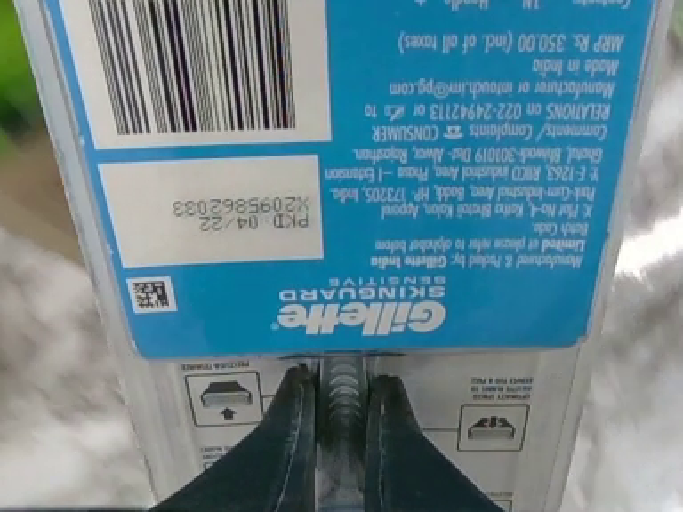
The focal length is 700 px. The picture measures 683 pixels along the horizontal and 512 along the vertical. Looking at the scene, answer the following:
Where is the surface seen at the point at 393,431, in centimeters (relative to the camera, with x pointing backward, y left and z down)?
(-10.5, -0.8, 2.7)

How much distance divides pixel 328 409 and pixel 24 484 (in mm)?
410

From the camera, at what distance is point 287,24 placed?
3.82 inches

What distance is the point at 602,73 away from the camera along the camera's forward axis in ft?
0.327

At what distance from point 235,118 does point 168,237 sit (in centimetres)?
2.4

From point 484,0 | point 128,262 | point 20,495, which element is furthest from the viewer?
point 20,495

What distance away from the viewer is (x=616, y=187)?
110 mm

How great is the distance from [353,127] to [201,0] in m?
0.027

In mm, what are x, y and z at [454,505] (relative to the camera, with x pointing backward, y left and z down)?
(-77, -13, 28)

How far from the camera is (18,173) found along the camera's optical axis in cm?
28.5

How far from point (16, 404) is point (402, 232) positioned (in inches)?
16.93

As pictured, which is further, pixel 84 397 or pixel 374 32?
pixel 84 397

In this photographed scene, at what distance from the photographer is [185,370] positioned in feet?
0.438

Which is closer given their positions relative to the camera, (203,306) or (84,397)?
(203,306)

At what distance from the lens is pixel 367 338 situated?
0.125m

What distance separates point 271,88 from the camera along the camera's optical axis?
10.2 cm

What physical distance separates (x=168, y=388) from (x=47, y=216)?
0.211 m

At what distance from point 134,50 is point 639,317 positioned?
418 millimetres

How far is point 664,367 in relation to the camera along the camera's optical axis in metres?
0.435

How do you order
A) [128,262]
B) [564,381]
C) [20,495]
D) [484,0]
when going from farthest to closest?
[20,495] > [564,381] > [128,262] > [484,0]

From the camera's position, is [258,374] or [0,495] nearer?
[258,374]

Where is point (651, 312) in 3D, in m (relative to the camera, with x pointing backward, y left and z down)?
(-0.445, -0.204, 0.037)

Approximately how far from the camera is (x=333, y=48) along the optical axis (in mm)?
99
